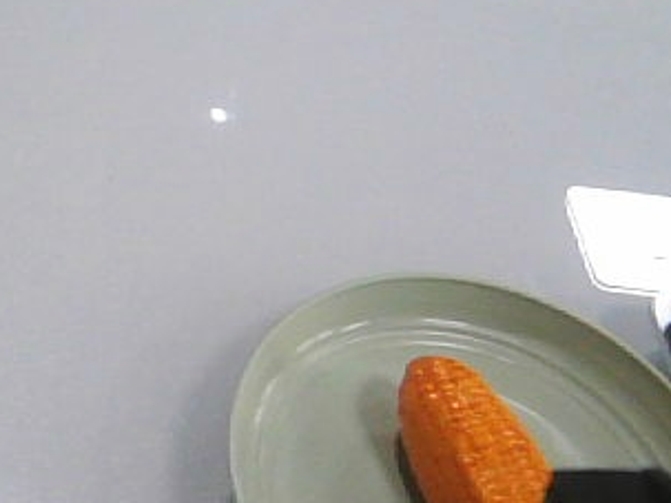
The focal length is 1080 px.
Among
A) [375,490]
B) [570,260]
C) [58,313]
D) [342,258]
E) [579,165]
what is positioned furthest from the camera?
[579,165]

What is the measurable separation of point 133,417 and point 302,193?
16.6 centimetres

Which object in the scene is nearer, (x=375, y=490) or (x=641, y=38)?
(x=375, y=490)

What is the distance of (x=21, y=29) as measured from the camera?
1.909ft

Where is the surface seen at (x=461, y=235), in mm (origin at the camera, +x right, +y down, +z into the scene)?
(62, -8, 542)

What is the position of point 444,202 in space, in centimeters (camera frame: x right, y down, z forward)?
(5.5, -2.5, 55.8)

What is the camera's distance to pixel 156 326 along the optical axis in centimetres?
45.2

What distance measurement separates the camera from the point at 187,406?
0.425 metres

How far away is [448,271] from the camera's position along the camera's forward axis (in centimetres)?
52.0

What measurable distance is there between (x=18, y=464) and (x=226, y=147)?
216 mm

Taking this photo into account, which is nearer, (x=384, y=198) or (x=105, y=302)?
(x=105, y=302)

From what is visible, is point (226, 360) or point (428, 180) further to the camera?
point (428, 180)

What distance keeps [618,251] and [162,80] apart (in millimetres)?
253

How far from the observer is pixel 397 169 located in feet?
1.867

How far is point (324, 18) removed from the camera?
663mm

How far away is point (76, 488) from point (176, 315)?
96 mm

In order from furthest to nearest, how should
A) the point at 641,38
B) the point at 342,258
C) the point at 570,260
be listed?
the point at 641,38 > the point at 570,260 > the point at 342,258

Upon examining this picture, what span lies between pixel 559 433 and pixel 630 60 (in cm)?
33.9

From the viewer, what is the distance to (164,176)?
523 millimetres

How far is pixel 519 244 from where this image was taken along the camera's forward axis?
54.6 cm

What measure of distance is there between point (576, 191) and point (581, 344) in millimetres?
145

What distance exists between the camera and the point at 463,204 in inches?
22.04

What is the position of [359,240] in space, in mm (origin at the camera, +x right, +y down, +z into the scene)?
(12, -5, 521)
